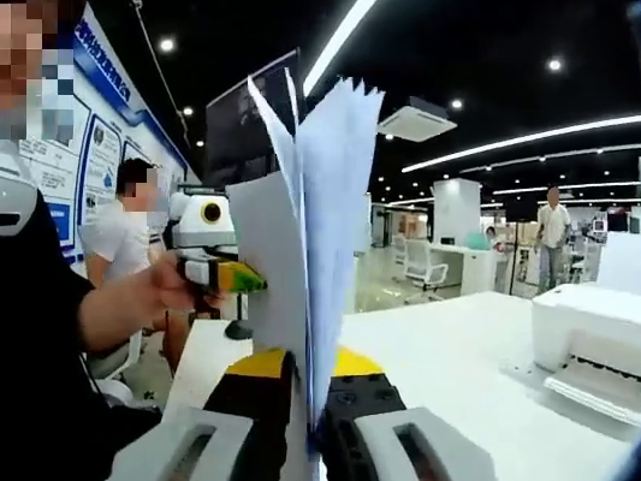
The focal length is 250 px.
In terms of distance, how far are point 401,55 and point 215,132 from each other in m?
2.312

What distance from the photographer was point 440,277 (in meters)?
3.069

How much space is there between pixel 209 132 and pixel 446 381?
48.90 inches

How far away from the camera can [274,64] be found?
724 mm

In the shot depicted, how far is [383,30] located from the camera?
5.747 ft

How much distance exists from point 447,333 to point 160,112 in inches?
157.31

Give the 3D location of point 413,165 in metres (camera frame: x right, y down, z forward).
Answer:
(2.055, -1.636, 5.146)

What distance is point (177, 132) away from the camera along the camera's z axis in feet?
12.368

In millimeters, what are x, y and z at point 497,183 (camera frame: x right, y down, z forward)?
(4690, -1457, 5369)

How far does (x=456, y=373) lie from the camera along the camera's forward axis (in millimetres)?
375

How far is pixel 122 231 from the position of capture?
3.093ft

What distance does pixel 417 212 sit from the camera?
5.548 m

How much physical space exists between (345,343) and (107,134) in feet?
8.152

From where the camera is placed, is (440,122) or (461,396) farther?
(440,122)

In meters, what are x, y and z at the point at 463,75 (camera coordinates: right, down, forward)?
(1.741, -1.931, 2.169)

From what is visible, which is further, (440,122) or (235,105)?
(440,122)

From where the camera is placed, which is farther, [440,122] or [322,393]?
[440,122]

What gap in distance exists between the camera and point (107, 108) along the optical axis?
1.402 metres

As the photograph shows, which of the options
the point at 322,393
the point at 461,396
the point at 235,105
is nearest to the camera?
the point at 322,393

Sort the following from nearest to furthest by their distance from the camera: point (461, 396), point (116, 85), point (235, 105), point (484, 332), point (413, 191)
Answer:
point (461, 396) → point (484, 332) → point (235, 105) → point (116, 85) → point (413, 191)

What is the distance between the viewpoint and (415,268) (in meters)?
3.345

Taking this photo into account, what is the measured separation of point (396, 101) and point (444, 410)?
3487 millimetres

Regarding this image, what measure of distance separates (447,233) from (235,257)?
6.035 m
